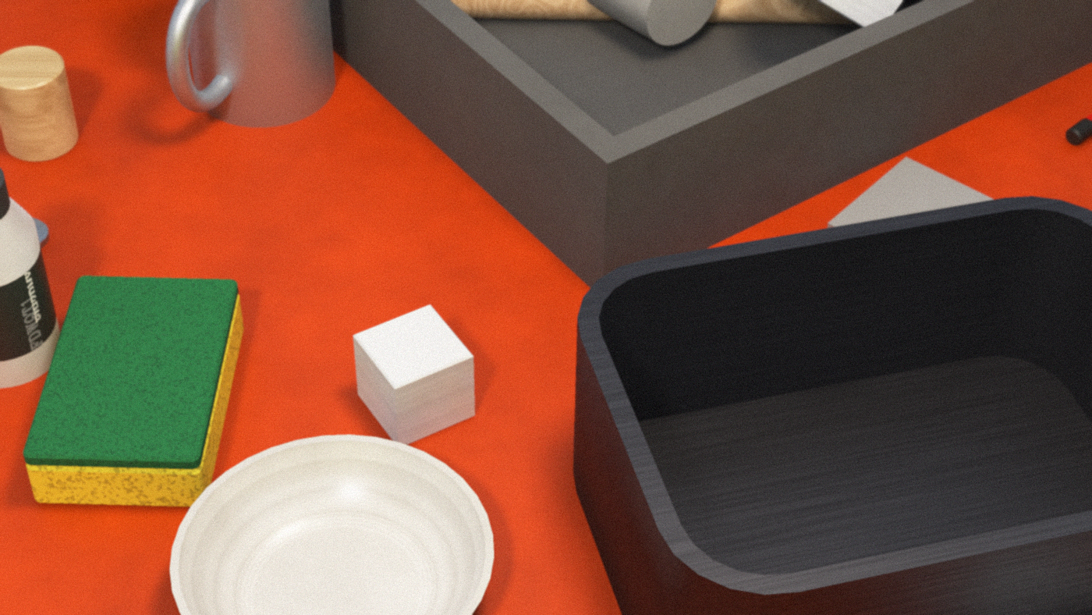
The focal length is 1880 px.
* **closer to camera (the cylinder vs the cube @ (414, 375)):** the cube
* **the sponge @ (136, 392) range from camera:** 29.0 in
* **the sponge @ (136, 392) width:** 2.8 in
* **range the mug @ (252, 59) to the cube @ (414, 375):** 8.7 in
